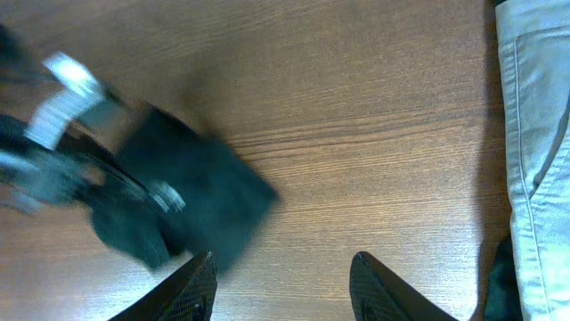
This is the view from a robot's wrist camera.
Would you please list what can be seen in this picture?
There is a blurry dark object with purple and pale patches, a piece of light blue-grey fabric, and two black ridged gripper fingertips.
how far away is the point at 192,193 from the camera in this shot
36.4 cm
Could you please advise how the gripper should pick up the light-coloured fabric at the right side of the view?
Pinch an edge or fold gently.
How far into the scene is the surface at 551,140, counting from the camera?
25.2 cm
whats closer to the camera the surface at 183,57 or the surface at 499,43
The surface at 499,43
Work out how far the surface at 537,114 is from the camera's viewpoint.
25.9 cm
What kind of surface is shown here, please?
A brown wood-grain surface.
